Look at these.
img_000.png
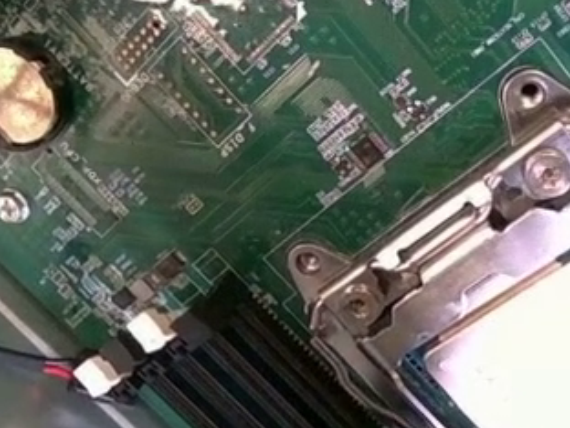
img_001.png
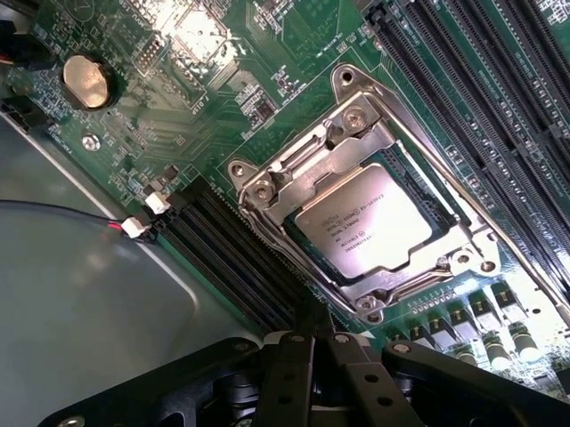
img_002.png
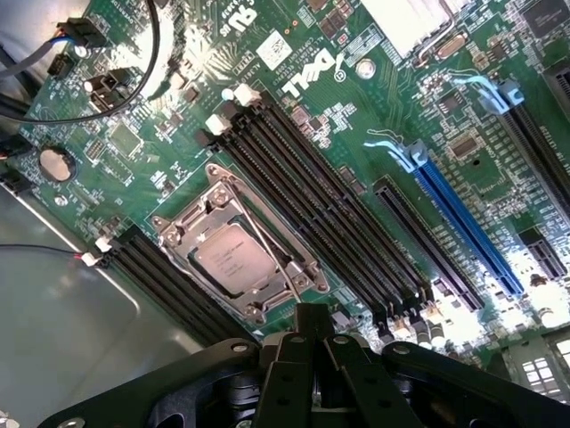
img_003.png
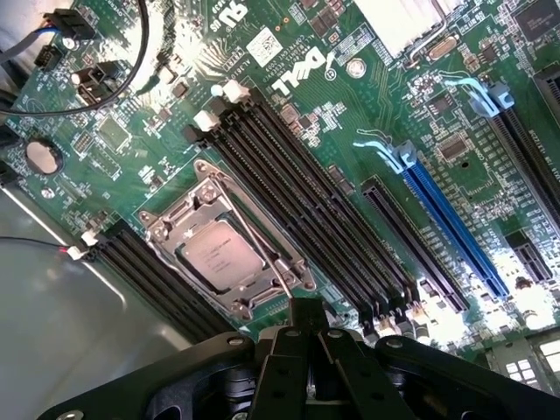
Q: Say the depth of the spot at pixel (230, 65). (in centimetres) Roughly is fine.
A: 16 cm
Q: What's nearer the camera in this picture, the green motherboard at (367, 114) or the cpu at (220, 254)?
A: The green motherboard
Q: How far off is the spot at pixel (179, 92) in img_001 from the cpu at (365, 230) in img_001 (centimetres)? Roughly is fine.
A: 9 cm
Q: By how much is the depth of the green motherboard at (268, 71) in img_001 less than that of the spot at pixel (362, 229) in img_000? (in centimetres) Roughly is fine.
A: 2 cm
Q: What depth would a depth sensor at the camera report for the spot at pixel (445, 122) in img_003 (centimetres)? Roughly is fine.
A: 15 cm
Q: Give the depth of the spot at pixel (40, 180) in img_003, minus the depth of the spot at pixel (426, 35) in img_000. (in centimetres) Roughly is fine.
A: 9 cm
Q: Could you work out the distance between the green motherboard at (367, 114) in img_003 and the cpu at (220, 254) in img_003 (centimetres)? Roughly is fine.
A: 11 cm
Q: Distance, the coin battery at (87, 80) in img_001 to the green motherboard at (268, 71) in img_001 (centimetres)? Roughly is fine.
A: 8 cm
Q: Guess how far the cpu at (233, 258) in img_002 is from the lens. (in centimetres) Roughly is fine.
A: 21 cm
